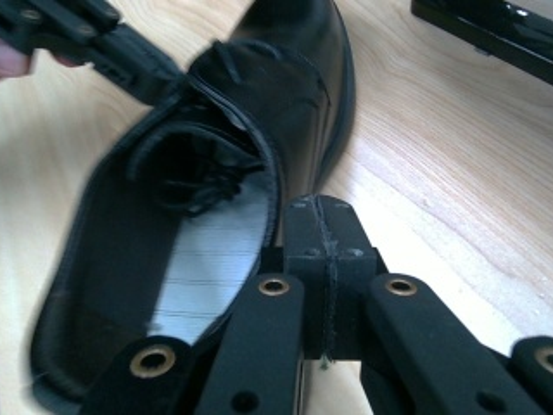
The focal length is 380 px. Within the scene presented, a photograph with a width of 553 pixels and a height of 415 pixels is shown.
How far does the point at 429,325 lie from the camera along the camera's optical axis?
0.061 meters

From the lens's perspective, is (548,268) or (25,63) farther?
(25,63)

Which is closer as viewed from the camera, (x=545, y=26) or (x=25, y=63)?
(x=25, y=63)

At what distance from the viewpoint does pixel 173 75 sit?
0.201 m

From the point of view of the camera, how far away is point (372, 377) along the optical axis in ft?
0.239

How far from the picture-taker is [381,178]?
209 millimetres

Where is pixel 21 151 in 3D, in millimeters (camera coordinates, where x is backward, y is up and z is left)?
(-318, 47, 214)

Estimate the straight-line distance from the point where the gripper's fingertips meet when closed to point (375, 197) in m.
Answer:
0.102

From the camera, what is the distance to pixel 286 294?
70mm

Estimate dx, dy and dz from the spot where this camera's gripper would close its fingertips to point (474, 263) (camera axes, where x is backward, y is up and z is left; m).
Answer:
(-0.061, -0.020, -0.081)

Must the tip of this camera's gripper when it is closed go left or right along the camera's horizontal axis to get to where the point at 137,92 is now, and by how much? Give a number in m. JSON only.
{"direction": "left", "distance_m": 0.086}

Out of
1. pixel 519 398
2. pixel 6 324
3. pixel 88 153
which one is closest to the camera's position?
pixel 519 398

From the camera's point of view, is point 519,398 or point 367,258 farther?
point 367,258

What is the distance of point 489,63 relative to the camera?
0.225 m

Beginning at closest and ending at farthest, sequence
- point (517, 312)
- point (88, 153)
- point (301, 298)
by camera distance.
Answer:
point (301, 298), point (517, 312), point (88, 153)

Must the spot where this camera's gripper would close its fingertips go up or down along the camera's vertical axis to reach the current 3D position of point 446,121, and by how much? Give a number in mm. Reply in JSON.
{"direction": "up", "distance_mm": 56}

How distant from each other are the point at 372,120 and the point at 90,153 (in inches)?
8.31

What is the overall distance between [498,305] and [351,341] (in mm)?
114

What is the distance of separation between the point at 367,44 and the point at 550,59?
0.365 feet

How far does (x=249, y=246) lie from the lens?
0.693 feet

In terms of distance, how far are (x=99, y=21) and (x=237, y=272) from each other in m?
0.155

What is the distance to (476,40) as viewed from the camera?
23.1 centimetres

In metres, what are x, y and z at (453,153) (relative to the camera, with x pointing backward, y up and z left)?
(-0.203, 0.030, -0.097)

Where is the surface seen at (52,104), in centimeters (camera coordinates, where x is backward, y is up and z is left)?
(-33.9, 9.2, 20.0)

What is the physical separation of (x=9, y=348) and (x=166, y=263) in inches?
4.40

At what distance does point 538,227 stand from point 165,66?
0.670 ft

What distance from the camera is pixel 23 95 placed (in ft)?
1.184
